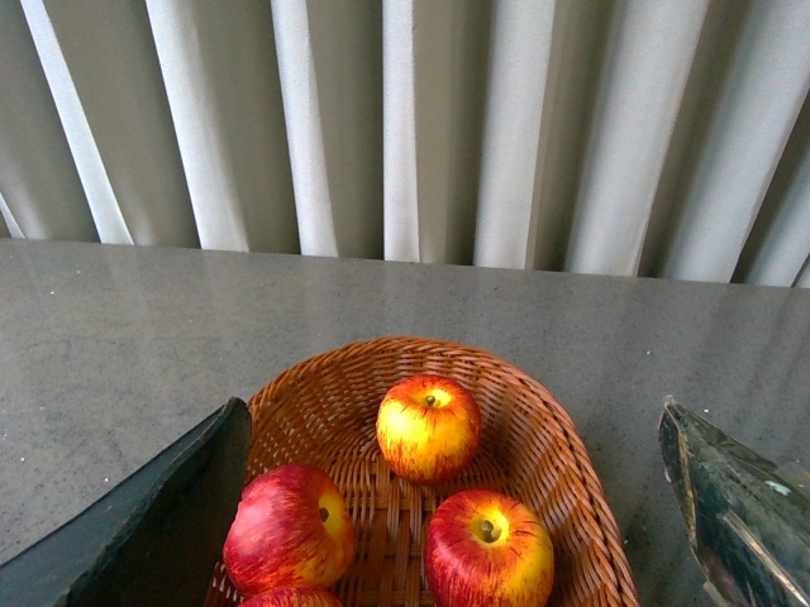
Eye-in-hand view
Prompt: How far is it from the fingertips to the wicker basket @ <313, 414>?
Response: Looks like 31.2 cm.

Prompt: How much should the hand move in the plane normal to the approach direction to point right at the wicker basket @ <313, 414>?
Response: It's 8.0 cm to the left and 20.0 cm down.

